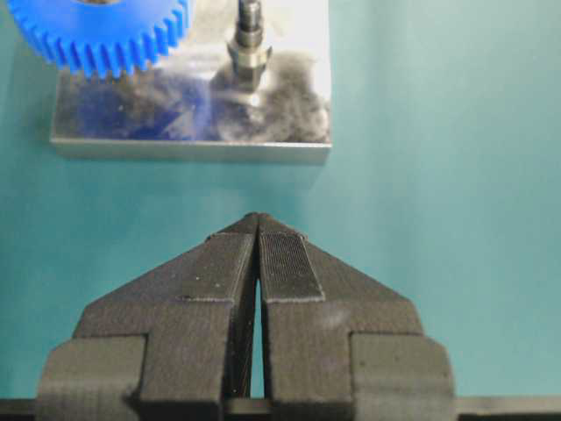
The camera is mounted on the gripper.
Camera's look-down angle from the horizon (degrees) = 71°
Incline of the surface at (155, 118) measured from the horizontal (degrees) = 1°
